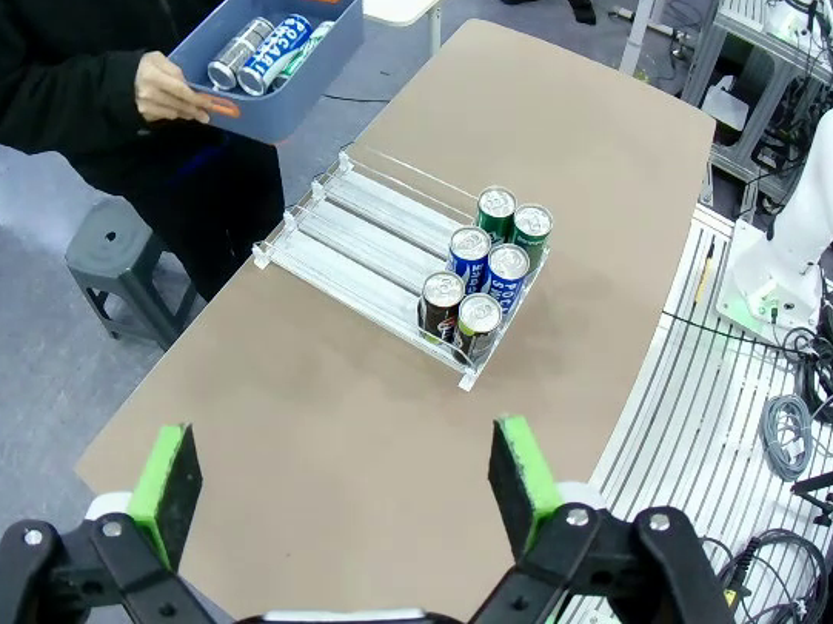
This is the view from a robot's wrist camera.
(1) I'd like to know the width of the black can seen at [444, 288]. In metres, please. Answer in JSON.
Solution: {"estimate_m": 0.049}
(2) Which has the larger depth value, the grey stool seen at [113, 253] or the black can seen at [444, 288]? Answer in JSON.
Solution: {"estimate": "grey stool"}
